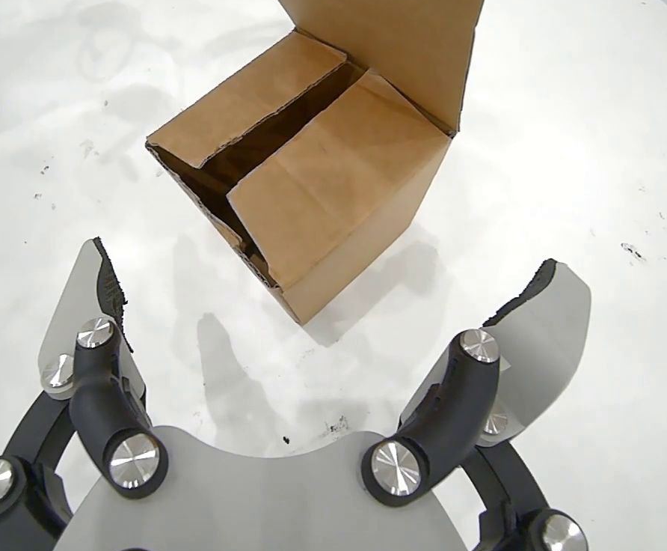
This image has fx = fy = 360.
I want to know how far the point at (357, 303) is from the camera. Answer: 19 cm
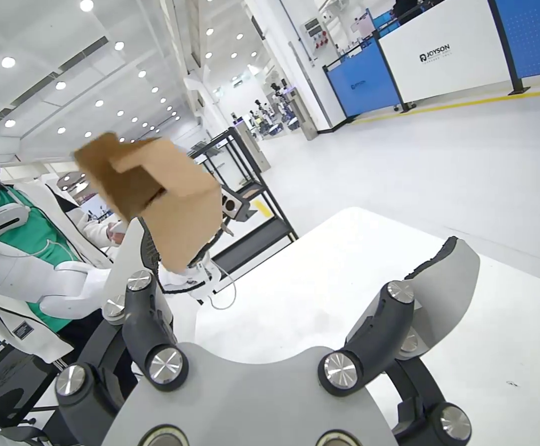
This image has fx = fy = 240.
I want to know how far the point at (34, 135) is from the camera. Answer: 395 cm
